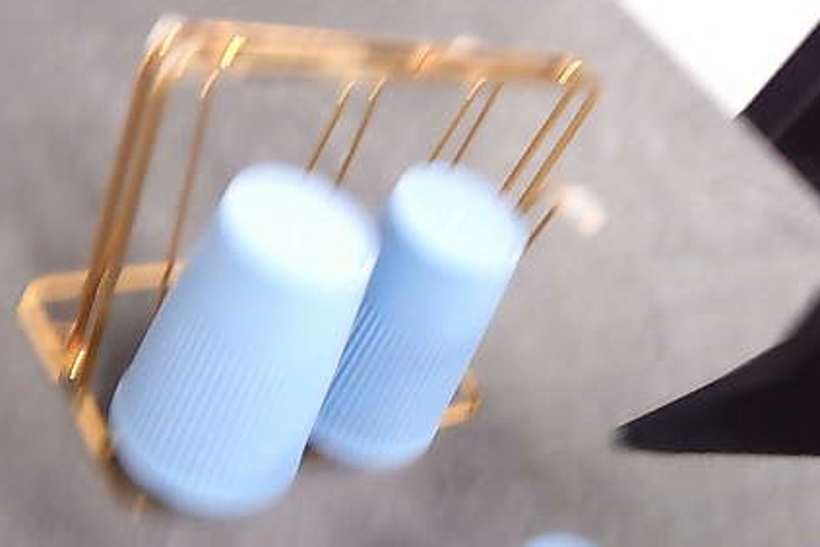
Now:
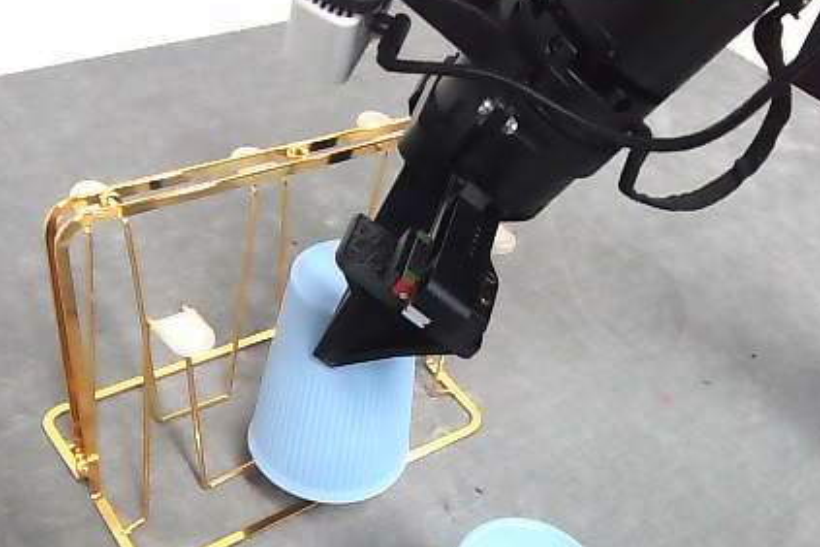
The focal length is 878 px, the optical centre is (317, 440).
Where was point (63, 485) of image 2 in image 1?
[37, 380]
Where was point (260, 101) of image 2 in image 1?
[284, 7]
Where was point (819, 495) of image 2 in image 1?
[771, 544]
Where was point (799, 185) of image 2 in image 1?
[770, 242]
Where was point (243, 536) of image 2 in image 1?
hidden
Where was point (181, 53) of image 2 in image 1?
out of view
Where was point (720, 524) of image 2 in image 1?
out of view
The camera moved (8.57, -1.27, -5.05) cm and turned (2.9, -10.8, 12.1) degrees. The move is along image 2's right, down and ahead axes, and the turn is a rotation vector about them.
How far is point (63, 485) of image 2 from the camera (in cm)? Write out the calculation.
In image 1: (37, 380)
Lens distortion: small
Without the rotation = (37, 380) rotated by (-2.9, 10.8, -12.1) degrees = (209, 466)
Parallax in x = 209 - 63 = 146 px
Pixels from centre = 209 - 317 = -108 px
Depth = (focal length * move right - pixels from centre * move ahead) / parallax = (878 * 8.57 - (-108) * (-5.05)) / 146 = (7524.46 - 545.4) / 146 = 6979.06 / 146 = 47.8 cm
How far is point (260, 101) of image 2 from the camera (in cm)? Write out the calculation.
In image 1: (284, 7)
Lens distortion: small
Without the rotation = (284, 7) rotated by (-2.9, 10.8, -12.1) degrees = (364, 59)
Parallax in x = 364 - 260 = 104 px
Pixels from centre = 364 - 317 = 47 px
Depth = (focal length * move right - pixels from centre * move ahead) / parallax = (878 * 8.57 - 47 * (-5.05)) / 104 = (7524.46 - (-237.35)) / 104 = 7761.81 / 104 = 74.6 cm
